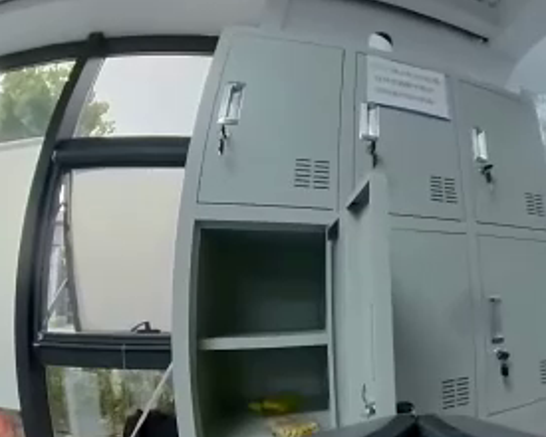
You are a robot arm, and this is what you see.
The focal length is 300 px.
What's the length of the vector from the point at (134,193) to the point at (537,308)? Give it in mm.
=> The Euclidean distance from the point at (134,193) to the point at (537,308) measures 1601 mm.
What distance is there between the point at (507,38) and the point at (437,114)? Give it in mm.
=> The 3D distance between the point at (507,38) and the point at (437,114) comes to 1296 mm.
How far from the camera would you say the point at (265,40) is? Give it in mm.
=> The distance between the camera and the point at (265,40) comes out to 694 mm.
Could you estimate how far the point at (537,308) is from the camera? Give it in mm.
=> The distance from the camera to the point at (537,308) is 482 mm.
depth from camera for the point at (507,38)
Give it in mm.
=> The point at (507,38) lies at roughly 1239 mm from the camera.
